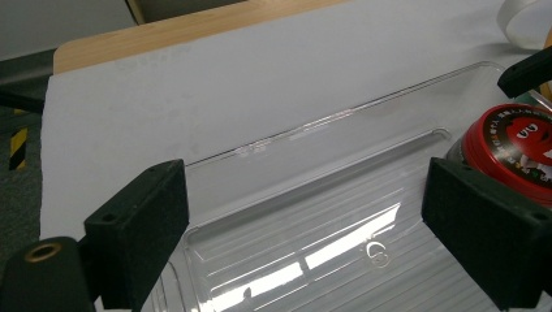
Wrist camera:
Operator: Give me the direct distance from the jar at (514, 139) to point (168, 115).
(A) 27.4 cm
(B) 38.5 cm
Robot: (A) 27.4 cm
Operator: What distance separates the jar at (514, 139) from the camera?
(A) 7.8 cm
(B) 33.2 cm
(C) 16.1 cm
(D) 3.8 cm
Robot: (C) 16.1 cm
Operator: hey which is further back, point (16, 232) or point (138, 265)
(A) point (138, 265)
(B) point (16, 232)
Robot: (B) point (16, 232)
